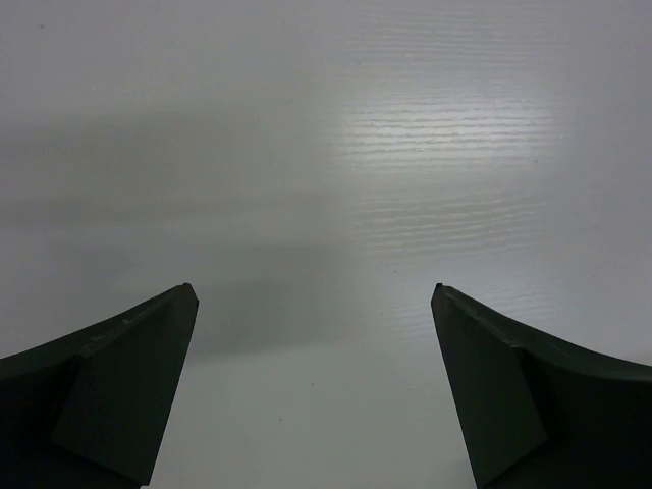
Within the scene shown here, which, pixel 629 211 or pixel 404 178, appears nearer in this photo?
pixel 404 178

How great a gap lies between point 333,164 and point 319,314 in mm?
90

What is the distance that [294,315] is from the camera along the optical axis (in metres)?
0.243

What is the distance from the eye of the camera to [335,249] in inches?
9.26

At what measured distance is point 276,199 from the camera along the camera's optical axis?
0.225 metres

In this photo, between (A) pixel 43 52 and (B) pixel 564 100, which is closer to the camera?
(A) pixel 43 52

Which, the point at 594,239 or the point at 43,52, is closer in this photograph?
the point at 43,52

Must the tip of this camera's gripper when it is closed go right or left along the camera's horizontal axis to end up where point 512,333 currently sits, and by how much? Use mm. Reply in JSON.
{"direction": "right", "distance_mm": 50}

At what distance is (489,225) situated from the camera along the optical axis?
0.795 ft

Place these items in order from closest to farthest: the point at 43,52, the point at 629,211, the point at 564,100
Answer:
the point at 43,52, the point at 564,100, the point at 629,211

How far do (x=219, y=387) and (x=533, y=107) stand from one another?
0.252 metres

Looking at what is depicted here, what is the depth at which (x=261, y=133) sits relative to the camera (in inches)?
8.48

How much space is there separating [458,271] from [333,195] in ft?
0.302

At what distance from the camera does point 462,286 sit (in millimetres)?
250

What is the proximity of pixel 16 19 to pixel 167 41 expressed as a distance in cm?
6.9

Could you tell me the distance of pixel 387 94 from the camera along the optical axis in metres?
0.218

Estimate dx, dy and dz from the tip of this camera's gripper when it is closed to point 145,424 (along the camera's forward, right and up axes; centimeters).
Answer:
(-3.8, -4.5, -3.2)

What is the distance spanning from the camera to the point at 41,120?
0.664 ft

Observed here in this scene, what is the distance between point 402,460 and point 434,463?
0.077ft

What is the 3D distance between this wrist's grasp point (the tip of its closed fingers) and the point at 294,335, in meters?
0.105

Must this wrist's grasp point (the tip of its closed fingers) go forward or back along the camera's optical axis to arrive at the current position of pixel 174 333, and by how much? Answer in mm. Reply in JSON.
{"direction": "back", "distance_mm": 18}

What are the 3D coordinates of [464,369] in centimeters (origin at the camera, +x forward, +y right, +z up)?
(11.7, 3.9, -3.7)

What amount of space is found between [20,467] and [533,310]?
0.267 metres

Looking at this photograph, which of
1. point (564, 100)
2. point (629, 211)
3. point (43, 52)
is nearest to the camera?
point (43, 52)

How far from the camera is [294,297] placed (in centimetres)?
24.0

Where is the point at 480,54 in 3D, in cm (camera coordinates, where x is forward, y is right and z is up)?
(21.8, 8.3, 10.5)

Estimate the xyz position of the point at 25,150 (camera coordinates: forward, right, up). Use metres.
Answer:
(0.205, -0.158, 0.049)
